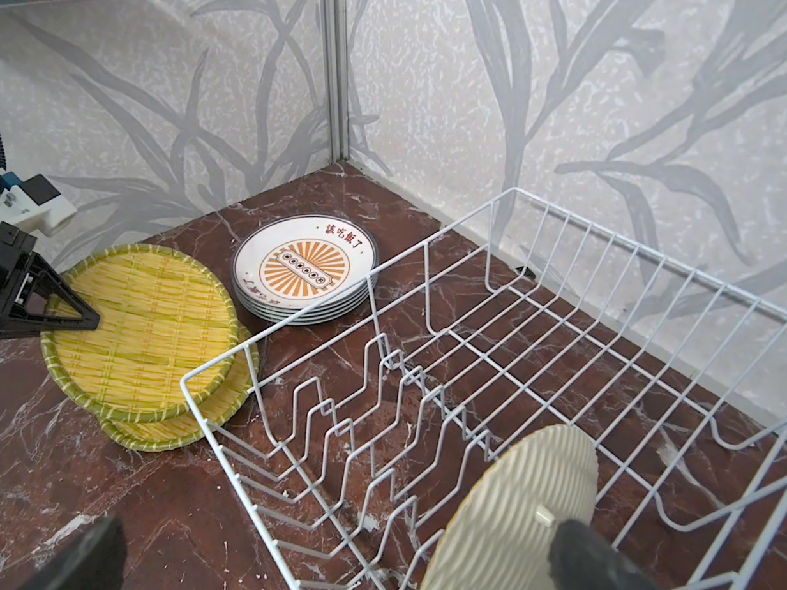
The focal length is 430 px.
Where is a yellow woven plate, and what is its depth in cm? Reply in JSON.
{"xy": [162, 303], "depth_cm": 46.2}
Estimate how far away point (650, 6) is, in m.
0.408
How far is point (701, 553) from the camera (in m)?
0.350
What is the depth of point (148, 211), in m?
0.765
